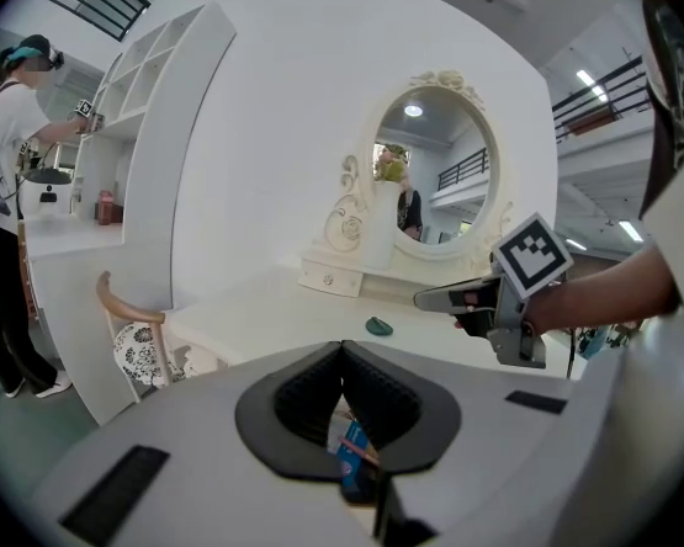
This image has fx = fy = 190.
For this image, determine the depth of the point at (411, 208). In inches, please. 23 in
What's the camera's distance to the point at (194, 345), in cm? 23 cm
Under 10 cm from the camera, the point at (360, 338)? no
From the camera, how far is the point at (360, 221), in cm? 55 cm
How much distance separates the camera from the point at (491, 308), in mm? 178 mm
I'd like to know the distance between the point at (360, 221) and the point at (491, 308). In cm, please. 44 cm
